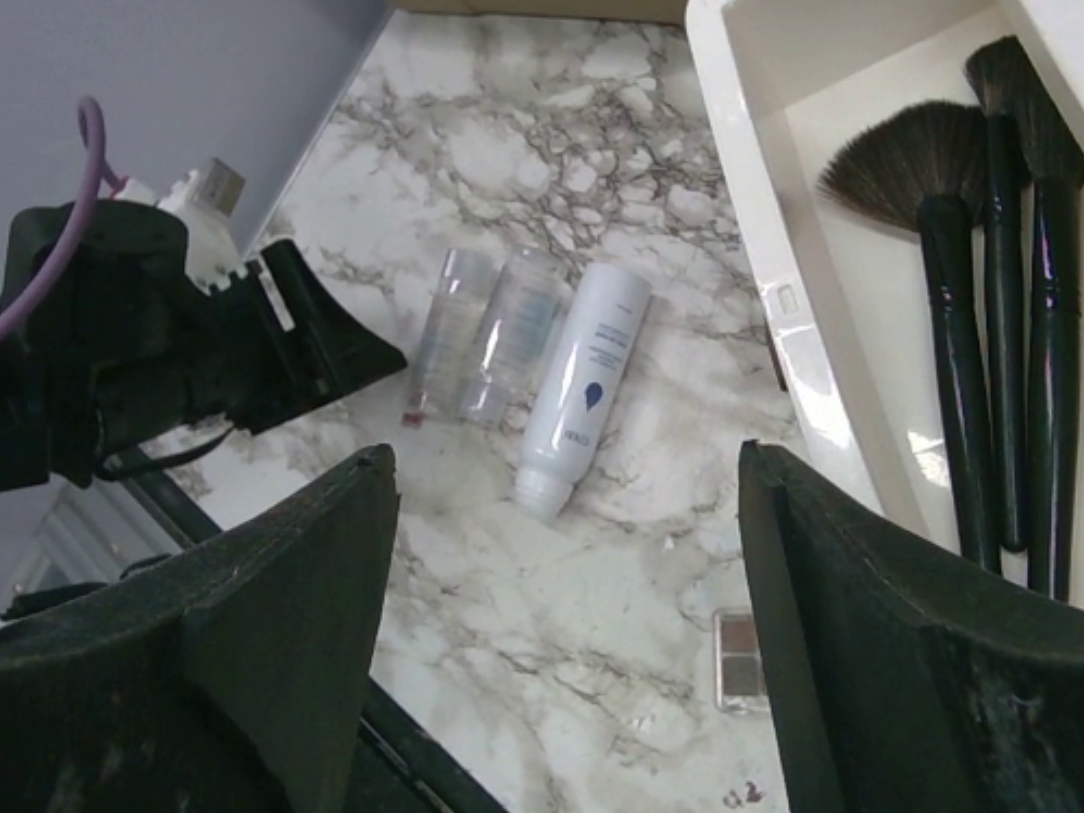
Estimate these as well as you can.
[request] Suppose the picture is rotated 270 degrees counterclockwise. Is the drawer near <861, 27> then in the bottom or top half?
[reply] Bottom
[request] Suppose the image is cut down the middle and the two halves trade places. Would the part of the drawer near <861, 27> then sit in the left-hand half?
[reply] Yes
